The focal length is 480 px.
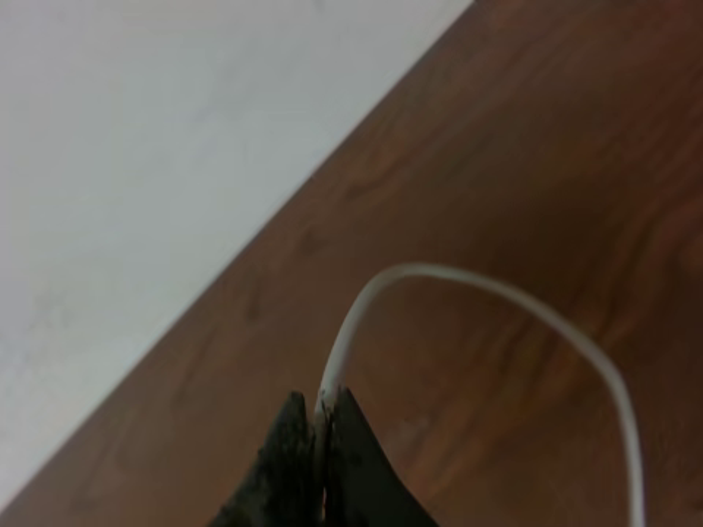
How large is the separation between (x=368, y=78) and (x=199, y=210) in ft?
0.77

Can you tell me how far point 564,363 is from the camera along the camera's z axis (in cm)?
32.0

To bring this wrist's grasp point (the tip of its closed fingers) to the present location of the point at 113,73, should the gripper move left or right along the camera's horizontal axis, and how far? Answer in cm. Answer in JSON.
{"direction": "left", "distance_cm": 20.0}

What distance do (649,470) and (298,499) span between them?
11.14 inches

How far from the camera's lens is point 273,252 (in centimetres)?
53.2

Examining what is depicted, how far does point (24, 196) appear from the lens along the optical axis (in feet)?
1.37

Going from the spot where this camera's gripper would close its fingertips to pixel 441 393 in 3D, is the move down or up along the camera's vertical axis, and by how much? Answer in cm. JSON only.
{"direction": "down", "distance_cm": 6.1}

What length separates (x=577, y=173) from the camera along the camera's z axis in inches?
14.64

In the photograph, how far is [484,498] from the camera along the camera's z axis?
0.31 metres

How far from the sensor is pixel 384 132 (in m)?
0.51

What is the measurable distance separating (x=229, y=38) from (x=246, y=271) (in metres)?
0.25

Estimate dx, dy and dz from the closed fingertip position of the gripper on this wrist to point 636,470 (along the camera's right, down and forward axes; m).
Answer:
(0.166, 0.080, 0.182)

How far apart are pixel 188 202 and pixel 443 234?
271 mm

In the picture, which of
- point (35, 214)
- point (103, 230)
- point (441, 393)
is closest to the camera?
point (441, 393)

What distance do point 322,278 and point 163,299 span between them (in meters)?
0.22

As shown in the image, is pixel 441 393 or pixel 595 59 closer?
pixel 441 393

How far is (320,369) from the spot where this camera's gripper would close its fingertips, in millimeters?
337

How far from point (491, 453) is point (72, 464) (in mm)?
535

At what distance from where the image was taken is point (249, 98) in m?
0.47

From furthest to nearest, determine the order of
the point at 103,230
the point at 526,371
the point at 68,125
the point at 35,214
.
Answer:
the point at 103,230 → the point at 35,214 → the point at 68,125 → the point at 526,371

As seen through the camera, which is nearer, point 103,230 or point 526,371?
point 526,371

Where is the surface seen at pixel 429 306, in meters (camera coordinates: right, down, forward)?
(0.062, 0.035, 0.393)

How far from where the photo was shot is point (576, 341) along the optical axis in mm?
322

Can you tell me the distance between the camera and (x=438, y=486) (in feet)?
1.08

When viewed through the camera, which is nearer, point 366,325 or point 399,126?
point 366,325

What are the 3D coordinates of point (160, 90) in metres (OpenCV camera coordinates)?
(-0.177, -0.161, 0.423)

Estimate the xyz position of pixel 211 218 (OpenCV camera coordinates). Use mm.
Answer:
(-159, -51, 526)
